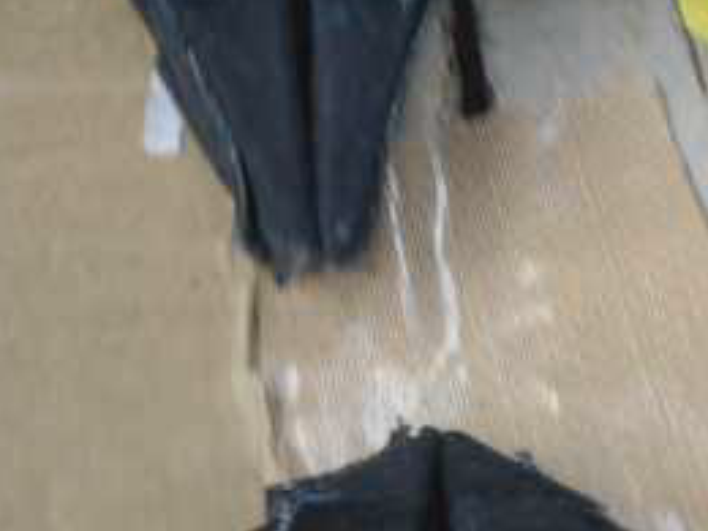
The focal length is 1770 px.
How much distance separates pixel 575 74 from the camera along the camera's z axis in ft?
0.652

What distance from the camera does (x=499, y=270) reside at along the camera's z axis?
0.603 ft

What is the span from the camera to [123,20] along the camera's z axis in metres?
0.205

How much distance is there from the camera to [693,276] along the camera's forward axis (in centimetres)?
18.4

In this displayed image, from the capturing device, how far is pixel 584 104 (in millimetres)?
196

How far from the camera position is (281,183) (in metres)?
0.170

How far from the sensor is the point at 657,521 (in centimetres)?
16.7

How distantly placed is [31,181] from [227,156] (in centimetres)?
3.1

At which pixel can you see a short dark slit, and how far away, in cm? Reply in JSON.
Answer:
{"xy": [469, 34], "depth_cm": 20.2}

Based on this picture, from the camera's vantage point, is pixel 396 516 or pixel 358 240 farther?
pixel 358 240

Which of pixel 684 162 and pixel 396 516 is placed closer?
pixel 396 516

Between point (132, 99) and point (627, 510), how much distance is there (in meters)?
0.072

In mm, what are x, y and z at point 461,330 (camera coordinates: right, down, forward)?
(11, 7, 180)

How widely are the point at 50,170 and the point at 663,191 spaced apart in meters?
0.066

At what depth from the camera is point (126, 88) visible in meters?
0.200

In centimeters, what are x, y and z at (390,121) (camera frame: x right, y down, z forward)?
(0.4, -1.4, 17.0)

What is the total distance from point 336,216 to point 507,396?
0.025 metres
